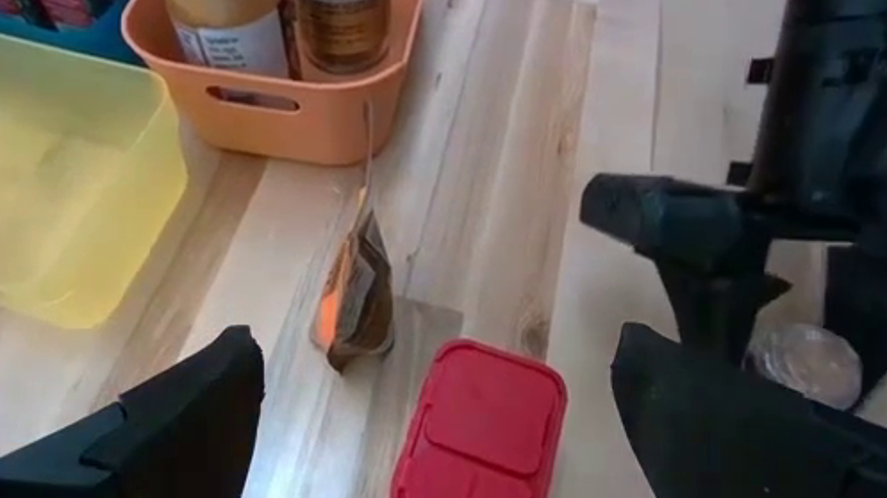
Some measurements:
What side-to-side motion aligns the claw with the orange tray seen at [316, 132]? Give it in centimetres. left 4.6
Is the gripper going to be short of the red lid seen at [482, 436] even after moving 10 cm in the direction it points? nope
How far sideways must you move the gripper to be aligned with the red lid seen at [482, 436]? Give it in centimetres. right 2.2
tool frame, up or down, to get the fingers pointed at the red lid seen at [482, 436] down
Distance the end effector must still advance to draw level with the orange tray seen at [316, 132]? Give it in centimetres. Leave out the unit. 21.2
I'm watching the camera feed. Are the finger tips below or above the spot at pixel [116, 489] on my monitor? above
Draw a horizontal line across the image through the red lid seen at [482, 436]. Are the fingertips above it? yep
